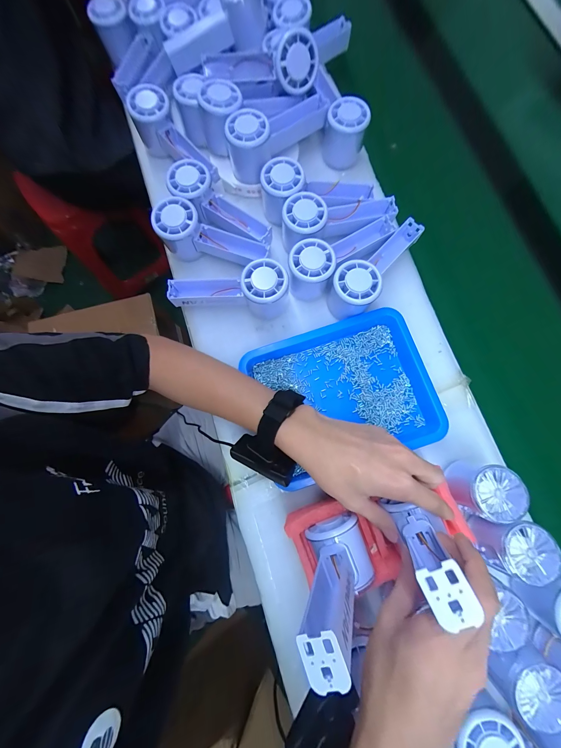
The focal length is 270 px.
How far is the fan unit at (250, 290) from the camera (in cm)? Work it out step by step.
Edge pixels: (168, 289), (288, 289)
Actual size ~ 15.8 cm
Size in the image = 288 - 168 = 120 px
Distance = focal length * actual size / size in the image = 270 * 15.8 / 120 = 35.5 cm
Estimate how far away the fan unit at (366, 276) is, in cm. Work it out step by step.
Edge pixels: (409, 217), (337, 319)
Actual size ~ 16.4 cm
Size in the image = sqrt((409 - 337)**2 + (319 - 217)**2) = 125 px
Distance = focal length * actual size / size in the image = 270 * 16.4 / 125 = 35.4 cm
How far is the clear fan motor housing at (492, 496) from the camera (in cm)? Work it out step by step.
Edge pixels: (449, 489), (529, 498)
Actual size ~ 8.9 cm
Size in the image = sqrt((529 - 449)**2 + (498 - 489)**2) = 81 px
Distance = focal length * actual size / size in the image = 270 * 8.9 / 81 = 29.7 cm
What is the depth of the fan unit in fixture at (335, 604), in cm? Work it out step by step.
Edge pixels: (343, 514), (328, 694)
Actual size ~ 15.1 cm
Size in the image = sqrt((343 - 328)**2 + (694 - 514)**2) = 181 px
Distance = focal length * actual size / size in the image = 270 * 15.1 / 181 = 22.5 cm
